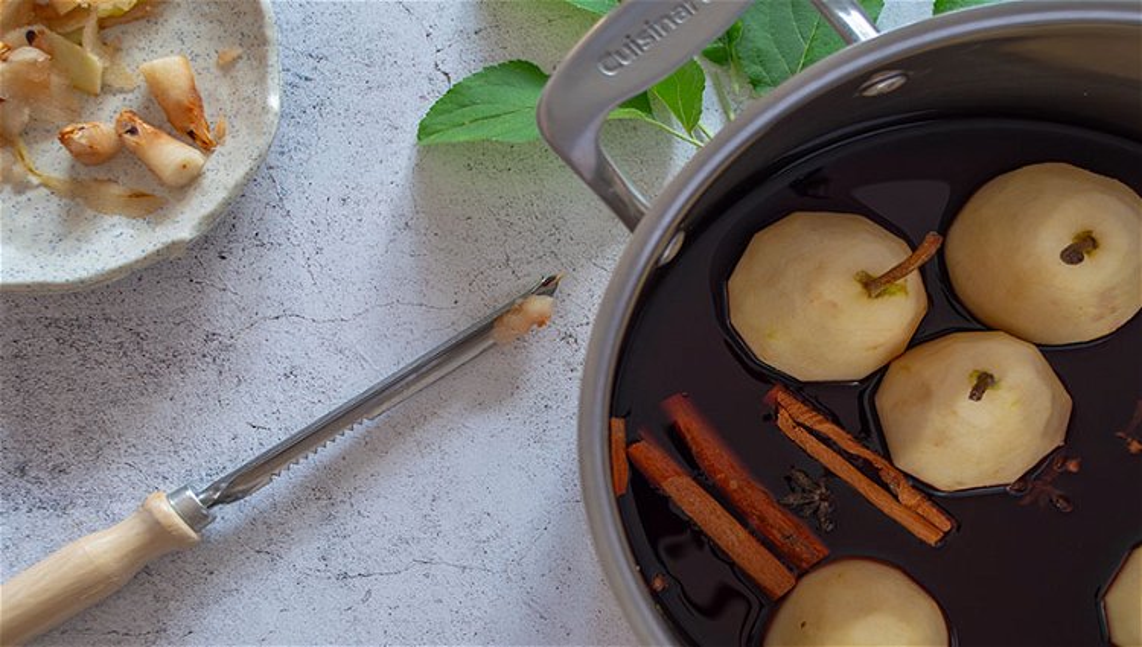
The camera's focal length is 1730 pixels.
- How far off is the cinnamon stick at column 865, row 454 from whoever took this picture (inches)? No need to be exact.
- 23 inches
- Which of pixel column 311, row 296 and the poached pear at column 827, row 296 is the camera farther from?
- Pixel column 311, row 296
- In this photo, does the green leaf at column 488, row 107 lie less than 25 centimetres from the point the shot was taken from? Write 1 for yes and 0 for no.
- 0
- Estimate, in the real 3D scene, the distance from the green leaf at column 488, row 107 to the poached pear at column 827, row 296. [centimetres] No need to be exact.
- 15 centimetres
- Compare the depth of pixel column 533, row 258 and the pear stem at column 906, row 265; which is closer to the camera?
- The pear stem at column 906, row 265
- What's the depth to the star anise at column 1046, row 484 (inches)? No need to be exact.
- 24 inches
